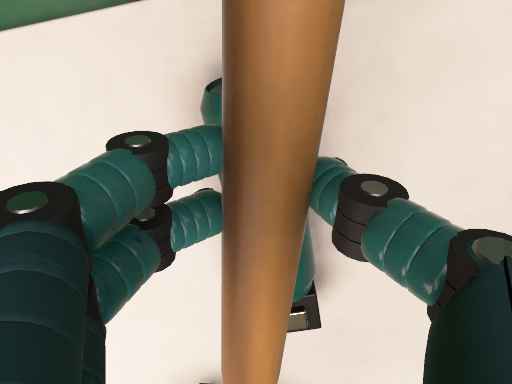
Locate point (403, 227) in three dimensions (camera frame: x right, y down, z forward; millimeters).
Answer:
(35, 8, 92)

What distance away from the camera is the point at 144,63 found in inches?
10.58

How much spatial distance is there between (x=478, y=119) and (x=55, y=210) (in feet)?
1.01

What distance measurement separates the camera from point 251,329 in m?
0.14

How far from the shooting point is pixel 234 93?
93 mm

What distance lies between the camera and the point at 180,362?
441 millimetres

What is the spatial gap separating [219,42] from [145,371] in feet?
1.23

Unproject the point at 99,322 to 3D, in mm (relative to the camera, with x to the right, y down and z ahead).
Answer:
(-37, 31, 91)

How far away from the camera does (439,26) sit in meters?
0.26

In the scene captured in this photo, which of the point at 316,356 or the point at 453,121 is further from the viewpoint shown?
the point at 316,356

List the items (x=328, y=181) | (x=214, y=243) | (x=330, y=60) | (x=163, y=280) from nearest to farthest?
(x=330, y=60)
(x=328, y=181)
(x=214, y=243)
(x=163, y=280)

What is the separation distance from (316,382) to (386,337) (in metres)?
0.11

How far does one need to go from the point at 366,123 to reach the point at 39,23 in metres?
0.24

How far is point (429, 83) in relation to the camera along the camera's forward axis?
27.9cm

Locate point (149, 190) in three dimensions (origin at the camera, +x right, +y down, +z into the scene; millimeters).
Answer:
(-26, 0, 96)

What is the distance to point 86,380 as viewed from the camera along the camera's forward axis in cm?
7.1

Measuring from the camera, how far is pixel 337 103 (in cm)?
28.6

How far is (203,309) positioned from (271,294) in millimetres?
286

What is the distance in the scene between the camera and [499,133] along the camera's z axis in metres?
0.30

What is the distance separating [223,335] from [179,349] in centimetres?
30.3

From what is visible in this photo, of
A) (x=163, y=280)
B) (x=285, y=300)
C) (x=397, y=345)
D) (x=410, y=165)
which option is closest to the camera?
(x=285, y=300)

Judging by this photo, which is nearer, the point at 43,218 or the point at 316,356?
the point at 43,218

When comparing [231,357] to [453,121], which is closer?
[231,357]
